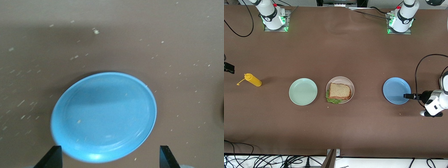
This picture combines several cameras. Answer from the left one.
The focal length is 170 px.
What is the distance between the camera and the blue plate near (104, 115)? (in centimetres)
33

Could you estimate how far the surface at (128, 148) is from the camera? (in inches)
14

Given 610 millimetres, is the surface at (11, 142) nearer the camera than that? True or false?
True.

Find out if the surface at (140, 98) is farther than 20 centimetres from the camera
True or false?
True.

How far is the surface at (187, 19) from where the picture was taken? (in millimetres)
298

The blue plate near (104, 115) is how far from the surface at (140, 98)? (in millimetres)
77

